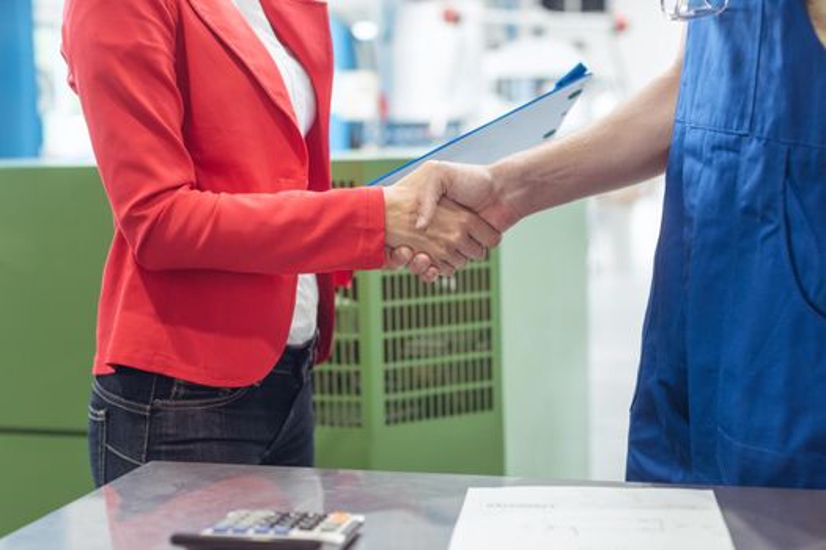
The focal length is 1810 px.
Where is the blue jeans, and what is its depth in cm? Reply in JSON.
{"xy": [202, 420], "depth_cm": 256.8}
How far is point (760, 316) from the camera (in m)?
2.34
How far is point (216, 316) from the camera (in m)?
2.57
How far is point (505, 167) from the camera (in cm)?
285.2
